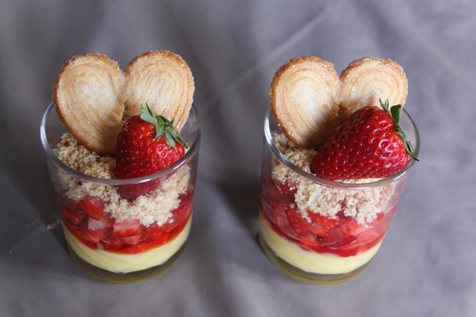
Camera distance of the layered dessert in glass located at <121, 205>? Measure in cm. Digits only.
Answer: 41.1
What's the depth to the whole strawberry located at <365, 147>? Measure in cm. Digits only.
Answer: 40.4
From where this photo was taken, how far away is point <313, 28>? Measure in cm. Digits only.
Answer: 56.2
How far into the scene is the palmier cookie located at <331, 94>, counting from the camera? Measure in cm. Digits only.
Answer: 43.6
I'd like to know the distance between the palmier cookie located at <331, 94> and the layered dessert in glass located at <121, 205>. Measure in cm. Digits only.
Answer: 11.5
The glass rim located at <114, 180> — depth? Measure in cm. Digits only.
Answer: 40.2
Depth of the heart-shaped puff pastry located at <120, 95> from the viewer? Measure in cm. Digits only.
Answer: 43.2
